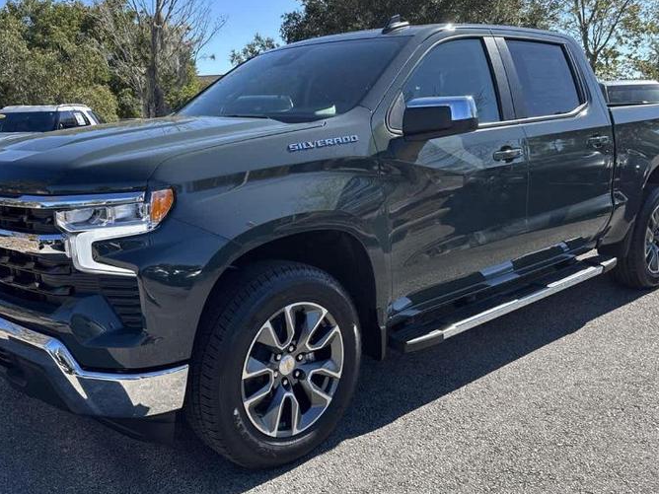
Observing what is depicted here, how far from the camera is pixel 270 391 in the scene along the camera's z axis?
276cm

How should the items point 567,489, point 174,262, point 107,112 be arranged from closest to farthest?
1. point 174,262
2. point 567,489
3. point 107,112

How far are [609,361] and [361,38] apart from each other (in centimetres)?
251

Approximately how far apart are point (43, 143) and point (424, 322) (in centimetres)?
215

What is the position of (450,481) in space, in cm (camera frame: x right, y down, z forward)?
(52, 101, 280)

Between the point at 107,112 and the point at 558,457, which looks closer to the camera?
the point at 558,457

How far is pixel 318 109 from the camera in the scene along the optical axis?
320 cm

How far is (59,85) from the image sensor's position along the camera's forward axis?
80.3ft

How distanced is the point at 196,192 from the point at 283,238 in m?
0.51

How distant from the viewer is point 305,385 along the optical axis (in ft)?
9.46

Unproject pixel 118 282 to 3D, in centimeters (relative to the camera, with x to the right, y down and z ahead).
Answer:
(-79, 13, 232)

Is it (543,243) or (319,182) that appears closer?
(319,182)

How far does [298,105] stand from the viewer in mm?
3340

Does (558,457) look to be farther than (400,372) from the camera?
No

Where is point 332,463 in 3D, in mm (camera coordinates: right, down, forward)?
(13, 983, 2924)

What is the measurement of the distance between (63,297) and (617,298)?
4.43 meters

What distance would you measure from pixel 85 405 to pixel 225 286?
0.70 m

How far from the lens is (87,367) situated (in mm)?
2347

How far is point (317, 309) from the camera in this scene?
111 inches

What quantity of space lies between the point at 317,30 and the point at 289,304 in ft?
68.6

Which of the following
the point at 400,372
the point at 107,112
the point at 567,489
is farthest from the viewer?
the point at 107,112

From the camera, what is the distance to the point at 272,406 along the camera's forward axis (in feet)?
9.07

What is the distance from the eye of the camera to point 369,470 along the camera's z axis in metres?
2.87
